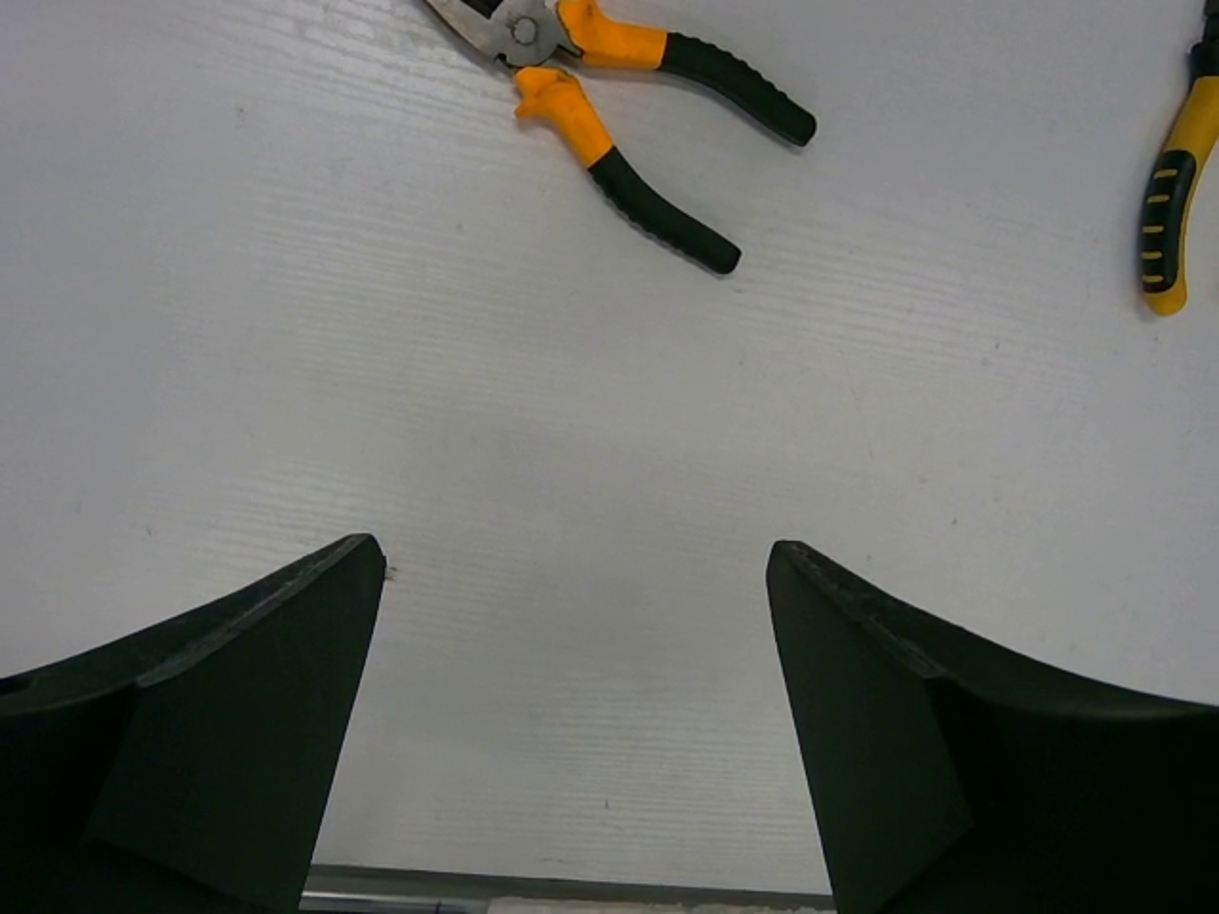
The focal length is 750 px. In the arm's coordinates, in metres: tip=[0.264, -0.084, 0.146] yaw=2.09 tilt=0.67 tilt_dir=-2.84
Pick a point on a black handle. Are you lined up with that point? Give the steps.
Black handle: pixel (692, 58)
Going straight down, the gripper lands at: (527, 432)
Error right in the picture ≈ 0.053 m
Error up in the picture ≈ 0.125 m
Picture right, in the arm's axes = (cos(yaw), sin(yaw)) = (cos(2.09), sin(2.09)) = (-0.496, 0.868)
Picture up, in the arm's axes = (-sin(yaw), cos(yaw)) = (-0.868, -0.496)
Move = error right × picture right + error up × picture up = 0.053 × (-0.496, 0.868) + 0.125 × (-0.868, -0.496) = (-0.135, -0.016) m
Target = tip + move = (0.264, -0.084) + (-0.135, -0.016) = (0.129, -0.100) m
Distance to move = √((-0.135)² + (-0.016)²) = 0.136 m
Lined up (within 0.02 m)? 0.136 ≥ 0.02, so no
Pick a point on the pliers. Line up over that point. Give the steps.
Pliers: pixel (522, 33)
Going straight down, the gripper lands at: (527, 432)
Error right in the picture ≈ -0.001 m
Error up in the picture ≈ 0.129 m
Picture right, in the arm's axes = (cos(yaw), sin(yaw)) = (cos(2.09), sin(2.09)) = (-0.496, 0.868)
Picture up, in the arm's axes = (-sin(yaw), cos(yaw)) = (-0.868, -0.496)
Move = error right × picture right + error up × picture up = -0.001 × (-0.496, 0.868) + 0.129 × (-0.868, -0.496) = (-0.111, -0.065) m
Target = tip + move = (0.264, -0.084) + (-0.111, -0.065) = (0.153, -0.149) m
Distance to move = √((-0.111)² + (-0.065)²) = 0.129 m
Lined up already (within 0.02 m)? 0.129 ≥ 0.02, so no
